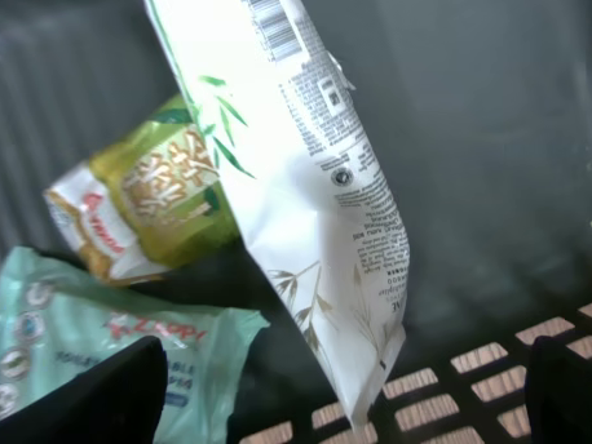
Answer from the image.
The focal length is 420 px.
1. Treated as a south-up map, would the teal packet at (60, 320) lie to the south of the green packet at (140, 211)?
No.
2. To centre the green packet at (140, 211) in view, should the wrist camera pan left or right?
Left.
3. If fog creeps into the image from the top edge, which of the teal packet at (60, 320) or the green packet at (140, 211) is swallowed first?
The green packet.
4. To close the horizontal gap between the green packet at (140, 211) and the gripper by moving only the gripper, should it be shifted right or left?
Left.
